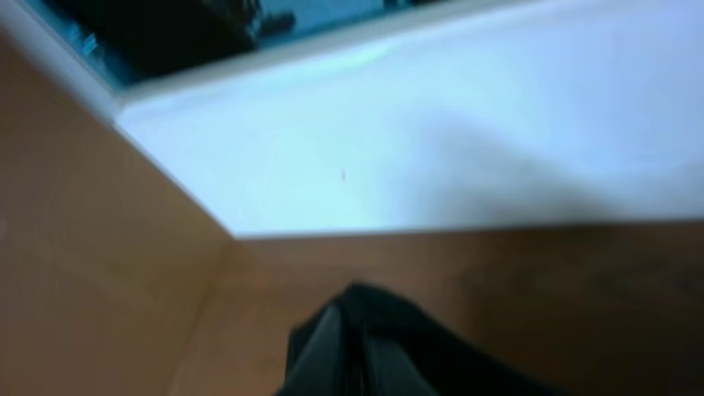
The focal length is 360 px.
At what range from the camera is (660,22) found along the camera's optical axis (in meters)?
0.326

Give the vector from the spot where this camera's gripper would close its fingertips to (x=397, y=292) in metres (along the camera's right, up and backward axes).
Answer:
(0.075, -0.126, -0.516)

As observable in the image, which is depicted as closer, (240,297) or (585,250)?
(585,250)

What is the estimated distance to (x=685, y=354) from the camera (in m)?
0.429

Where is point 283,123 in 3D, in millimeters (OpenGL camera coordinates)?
(-102, 107, -512)

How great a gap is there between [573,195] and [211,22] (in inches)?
21.90

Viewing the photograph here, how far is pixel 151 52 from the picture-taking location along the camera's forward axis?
51.1 centimetres

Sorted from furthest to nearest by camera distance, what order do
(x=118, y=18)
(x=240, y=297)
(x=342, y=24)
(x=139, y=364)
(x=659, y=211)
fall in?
1. (x=240, y=297)
2. (x=139, y=364)
3. (x=659, y=211)
4. (x=118, y=18)
5. (x=342, y=24)

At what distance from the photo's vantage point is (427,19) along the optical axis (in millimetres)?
382

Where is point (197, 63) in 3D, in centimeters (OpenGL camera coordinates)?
(-22.6, 19.4, -51.0)

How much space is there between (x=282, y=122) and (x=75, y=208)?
34.1 centimetres

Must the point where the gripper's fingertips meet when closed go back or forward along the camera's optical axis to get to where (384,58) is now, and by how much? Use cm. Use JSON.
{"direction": "forward", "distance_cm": 31.1}

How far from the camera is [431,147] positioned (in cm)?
49.8

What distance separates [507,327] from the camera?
0.516m

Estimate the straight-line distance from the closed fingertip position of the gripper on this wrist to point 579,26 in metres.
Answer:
0.383

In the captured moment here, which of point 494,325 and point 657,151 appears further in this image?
point 494,325

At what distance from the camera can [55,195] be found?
1.670 feet

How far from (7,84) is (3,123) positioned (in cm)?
5.4

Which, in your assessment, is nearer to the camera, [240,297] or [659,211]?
[659,211]

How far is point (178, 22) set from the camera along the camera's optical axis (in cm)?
46.5

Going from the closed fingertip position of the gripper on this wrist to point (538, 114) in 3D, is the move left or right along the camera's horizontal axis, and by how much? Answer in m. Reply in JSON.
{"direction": "right", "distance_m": 0.221}

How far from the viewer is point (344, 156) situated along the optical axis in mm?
544

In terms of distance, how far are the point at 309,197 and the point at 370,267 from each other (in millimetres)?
170

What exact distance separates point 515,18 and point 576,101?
0.129m

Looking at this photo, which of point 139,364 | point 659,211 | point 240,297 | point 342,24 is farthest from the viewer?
point 240,297

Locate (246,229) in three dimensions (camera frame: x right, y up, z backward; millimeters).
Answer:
(-236, -68, -786)

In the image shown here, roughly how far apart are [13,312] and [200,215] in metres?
0.331
